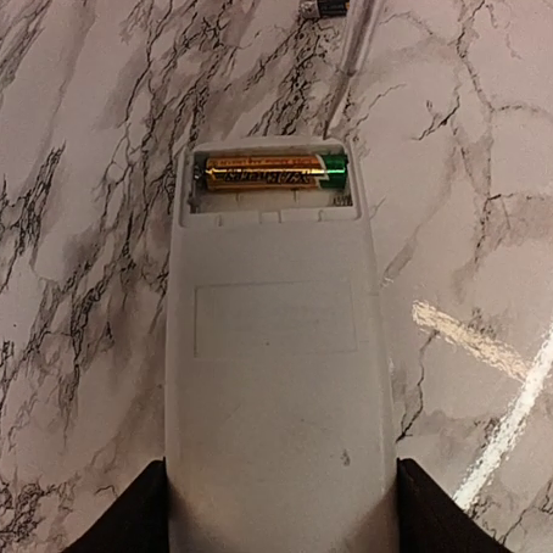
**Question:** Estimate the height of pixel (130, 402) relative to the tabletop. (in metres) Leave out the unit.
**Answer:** 0.000

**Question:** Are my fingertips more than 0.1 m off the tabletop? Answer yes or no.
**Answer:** no

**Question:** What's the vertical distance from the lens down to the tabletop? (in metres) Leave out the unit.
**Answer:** 0.164

